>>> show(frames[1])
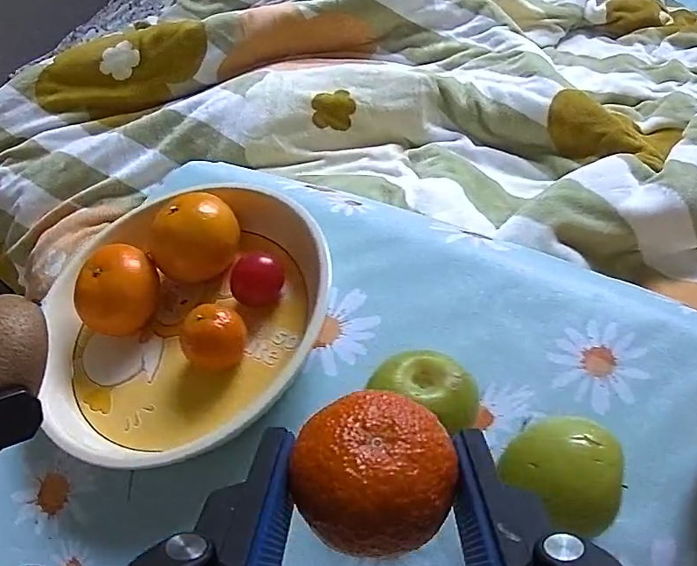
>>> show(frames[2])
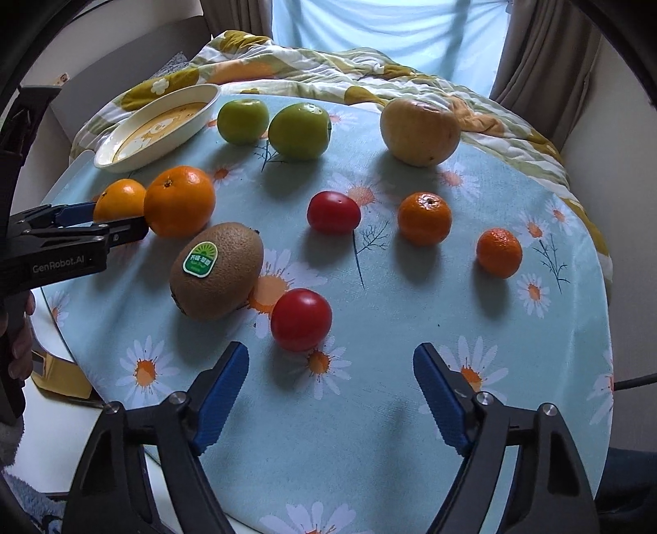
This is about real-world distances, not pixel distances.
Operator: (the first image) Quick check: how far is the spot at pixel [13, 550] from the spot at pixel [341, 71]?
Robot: Approximately 71.9 cm.
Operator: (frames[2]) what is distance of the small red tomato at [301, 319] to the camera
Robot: Approximately 12.0 cm.
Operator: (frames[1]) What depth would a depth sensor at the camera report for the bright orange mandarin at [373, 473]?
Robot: Approximately 10.0 cm.
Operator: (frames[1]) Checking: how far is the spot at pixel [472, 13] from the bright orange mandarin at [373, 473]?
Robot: Approximately 88.4 cm.
